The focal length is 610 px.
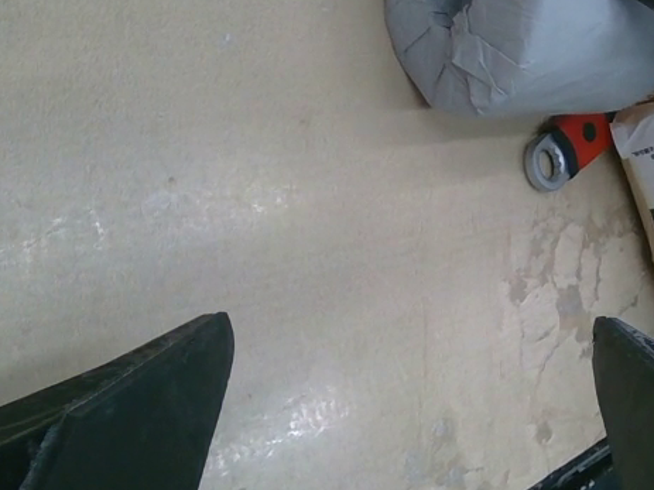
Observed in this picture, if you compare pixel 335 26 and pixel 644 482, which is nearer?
pixel 644 482

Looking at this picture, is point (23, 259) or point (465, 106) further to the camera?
point (465, 106)

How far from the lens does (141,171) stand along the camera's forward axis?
23.3 cm

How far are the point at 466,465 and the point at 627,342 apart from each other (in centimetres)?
20.5

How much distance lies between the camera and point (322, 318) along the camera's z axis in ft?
0.868

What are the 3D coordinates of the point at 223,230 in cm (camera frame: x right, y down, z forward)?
(-3.8, -0.6, 24.6)

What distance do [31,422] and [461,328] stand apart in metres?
0.237

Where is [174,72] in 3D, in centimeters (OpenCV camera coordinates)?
(-5.6, -6.5, 24.2)

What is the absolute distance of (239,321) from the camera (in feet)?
0.808

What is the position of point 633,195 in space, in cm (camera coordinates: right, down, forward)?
(21.1, -3.4, 39.0)

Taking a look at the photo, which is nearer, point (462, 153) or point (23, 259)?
point (23, 259)

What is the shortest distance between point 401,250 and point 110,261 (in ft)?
0.410

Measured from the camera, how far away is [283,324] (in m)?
0.256

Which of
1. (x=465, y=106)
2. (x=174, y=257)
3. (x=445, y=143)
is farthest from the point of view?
(x=445, y=143)

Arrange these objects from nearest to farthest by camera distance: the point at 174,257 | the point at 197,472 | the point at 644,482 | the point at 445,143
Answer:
the point at 644,482
the point at 197,472
the point at 174,257
the point at 445,143

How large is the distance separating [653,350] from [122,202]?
18.3 cm

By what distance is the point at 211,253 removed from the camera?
0.797ft

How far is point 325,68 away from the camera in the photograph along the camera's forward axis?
0.275m

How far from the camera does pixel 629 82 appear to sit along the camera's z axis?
0.269 m

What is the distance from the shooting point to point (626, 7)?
0.243 m

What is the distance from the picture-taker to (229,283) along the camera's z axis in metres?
0.246

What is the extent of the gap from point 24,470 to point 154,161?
16.6 cm

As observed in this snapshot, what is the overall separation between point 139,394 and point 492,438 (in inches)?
9.47
